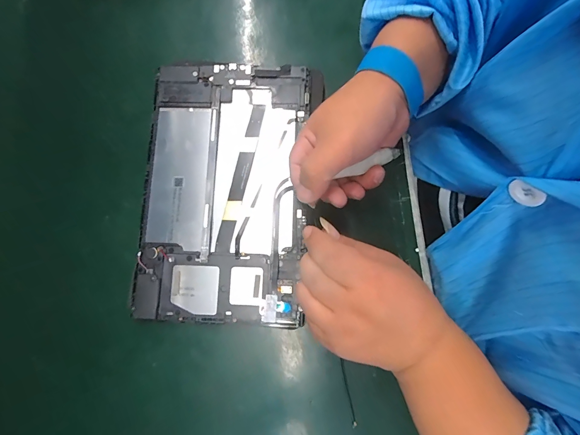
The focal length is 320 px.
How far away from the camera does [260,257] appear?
277 millimetres

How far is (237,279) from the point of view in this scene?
0.277 metres

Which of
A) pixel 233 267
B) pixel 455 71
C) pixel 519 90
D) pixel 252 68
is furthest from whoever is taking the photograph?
pixel 252 68

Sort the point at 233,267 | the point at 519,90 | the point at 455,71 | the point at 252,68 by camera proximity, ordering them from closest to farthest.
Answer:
the point at 519,90, the point at 455,71, the point at 233,267, the point at 252,68

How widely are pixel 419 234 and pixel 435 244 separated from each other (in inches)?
1.07

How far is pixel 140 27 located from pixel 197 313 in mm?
317

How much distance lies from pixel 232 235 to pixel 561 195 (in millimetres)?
229

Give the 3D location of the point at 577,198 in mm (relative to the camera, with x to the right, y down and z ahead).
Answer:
(148, -10, 162)

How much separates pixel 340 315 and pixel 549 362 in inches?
5.03

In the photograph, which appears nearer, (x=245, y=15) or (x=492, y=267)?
(x=492, y=267)

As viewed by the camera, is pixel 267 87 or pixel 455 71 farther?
pixel 267 87

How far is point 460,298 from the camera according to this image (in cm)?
25.9

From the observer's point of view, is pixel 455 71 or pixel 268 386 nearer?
pixel 455 71

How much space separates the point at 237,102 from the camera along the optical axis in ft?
1.000

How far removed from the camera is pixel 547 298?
17.5cm

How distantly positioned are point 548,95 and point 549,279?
10.4 cm

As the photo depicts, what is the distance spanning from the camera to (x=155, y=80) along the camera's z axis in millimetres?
306

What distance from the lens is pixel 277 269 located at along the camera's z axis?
27.5cm

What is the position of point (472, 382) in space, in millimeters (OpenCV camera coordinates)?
(111, 100, 192)

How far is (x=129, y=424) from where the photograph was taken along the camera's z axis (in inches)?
10.87

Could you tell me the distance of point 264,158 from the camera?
0.296 metres

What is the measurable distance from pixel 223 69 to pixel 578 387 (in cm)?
35.2

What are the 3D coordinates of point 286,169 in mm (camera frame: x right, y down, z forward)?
(-3, -44, 291)
